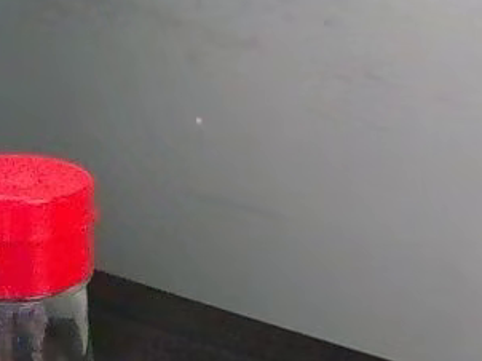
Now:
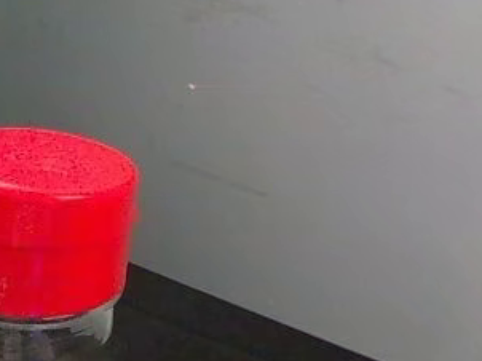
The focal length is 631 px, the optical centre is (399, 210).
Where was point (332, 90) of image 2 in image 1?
[330, 111]
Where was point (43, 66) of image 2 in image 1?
[62, 115]
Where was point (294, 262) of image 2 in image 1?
[310, 279]
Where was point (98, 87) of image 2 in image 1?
[112, 129]
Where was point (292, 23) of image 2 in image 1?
[287, 51]
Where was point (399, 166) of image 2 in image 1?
[400, 177]
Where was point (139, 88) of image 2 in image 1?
[151, 127]
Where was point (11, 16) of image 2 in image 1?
[29, 72]
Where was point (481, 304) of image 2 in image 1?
out of view
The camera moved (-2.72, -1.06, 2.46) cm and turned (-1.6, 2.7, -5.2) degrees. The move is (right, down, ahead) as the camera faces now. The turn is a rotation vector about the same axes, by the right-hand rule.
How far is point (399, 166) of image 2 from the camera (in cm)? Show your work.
Same point in image 1: (400, 177)
Lens distortion: small
Without the rotation = (400, 177) rotated by (1.6, -2.7, 5.2) degrees = (374, 158)
Parallax in x = 374 - 399 = -25 px
Pixels from centre = 374 - 399 = -25 px
Depth = (focal length · move right - pixels from centre · move ahead) / parallax = (631 · (-2.72) - (-25) · 2.46) / (-25) = (-1716.32 - (-61.5)) / (-25) = -1654.82 / (-25) = 66.2 cm
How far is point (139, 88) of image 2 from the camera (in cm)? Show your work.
Same point in image 1: (151, 127)
Lens distortion: small
Without the rotation = (151, 127) rotated by (1.6, -2.7, 5.2) degrees = (124, 83)
Parallax in x = 124 - 139 = -15 px
Pixels from centre = 124 - 399 = -275 px
Depth = (focal length · move right - pixels from centre · move ahead) / parallax = (631 · (-2.72) - (-275) · 2.46) / (-15) = (-1716.32 - (-676.5)) / (-15) = -1039.82 / (-15) = 69.3 cm
